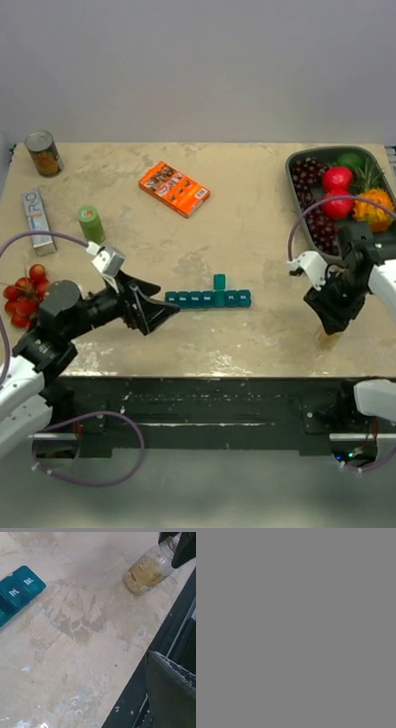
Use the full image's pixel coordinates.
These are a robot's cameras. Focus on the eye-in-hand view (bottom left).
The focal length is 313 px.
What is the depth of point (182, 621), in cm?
55.6
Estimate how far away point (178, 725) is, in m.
0.099
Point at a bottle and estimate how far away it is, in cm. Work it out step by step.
Pixel: (150, 570)
Edges: (143, 554), (163, 579)
Span in the image = √((163 - 143)² + (579 - 554)²) = 32 px
Actual span ≈ 5.1 cm
Distance from the camera = focal length · actual span / span in the image = 313 · 5.1 / 32 = 49.9 cm
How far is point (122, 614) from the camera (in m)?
0.476
